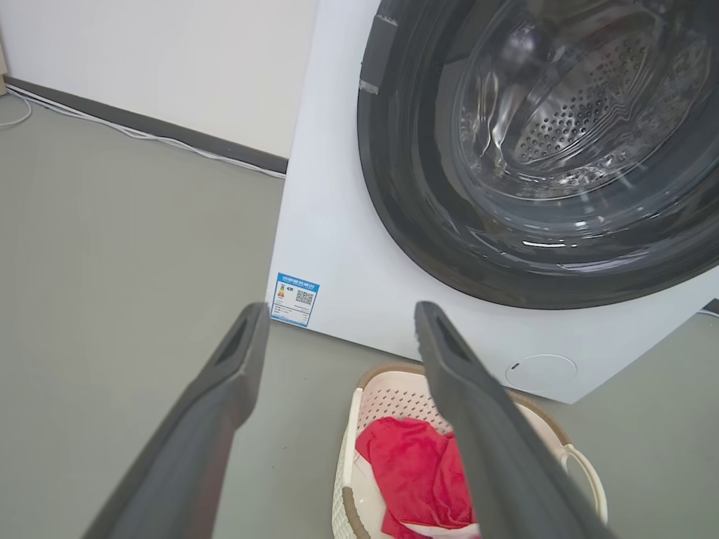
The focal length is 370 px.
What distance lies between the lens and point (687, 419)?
0.827 metres

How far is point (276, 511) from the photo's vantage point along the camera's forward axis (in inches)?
17.70

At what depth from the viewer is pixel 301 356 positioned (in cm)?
63.3

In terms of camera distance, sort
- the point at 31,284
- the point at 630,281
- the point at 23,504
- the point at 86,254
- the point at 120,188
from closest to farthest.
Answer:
the point at 23,504 < the point at 630,281 < the point at 31,284 < the point at 86,254 < the point at 120,188

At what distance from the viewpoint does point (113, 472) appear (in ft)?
1.399

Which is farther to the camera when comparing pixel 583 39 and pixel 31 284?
pixel 31 284

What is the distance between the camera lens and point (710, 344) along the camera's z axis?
111.9cm

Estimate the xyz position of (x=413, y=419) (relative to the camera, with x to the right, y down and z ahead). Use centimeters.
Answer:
(8.3, 23.1, 56.4)

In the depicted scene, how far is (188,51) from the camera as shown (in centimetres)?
94.2

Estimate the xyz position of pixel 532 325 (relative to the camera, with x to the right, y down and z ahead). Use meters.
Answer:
(0.267, 0.087, 0.579)

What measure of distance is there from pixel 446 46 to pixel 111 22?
964 mm

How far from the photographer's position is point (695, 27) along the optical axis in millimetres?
368

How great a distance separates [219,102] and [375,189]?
0.790m

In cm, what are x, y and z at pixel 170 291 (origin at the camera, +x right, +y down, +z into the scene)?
(-33.8, 4.0, 65.3)

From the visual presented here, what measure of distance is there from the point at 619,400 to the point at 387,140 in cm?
78.3

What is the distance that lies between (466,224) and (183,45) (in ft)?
2.920

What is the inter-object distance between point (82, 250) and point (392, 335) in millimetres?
580

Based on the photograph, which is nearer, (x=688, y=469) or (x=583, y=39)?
(x=583, y=39)

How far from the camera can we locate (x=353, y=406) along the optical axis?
1.403ft

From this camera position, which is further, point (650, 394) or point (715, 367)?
point (715, 367)

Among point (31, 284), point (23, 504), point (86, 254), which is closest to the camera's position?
point (23, 504)

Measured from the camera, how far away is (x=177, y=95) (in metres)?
1.014

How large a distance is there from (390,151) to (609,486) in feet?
2.207
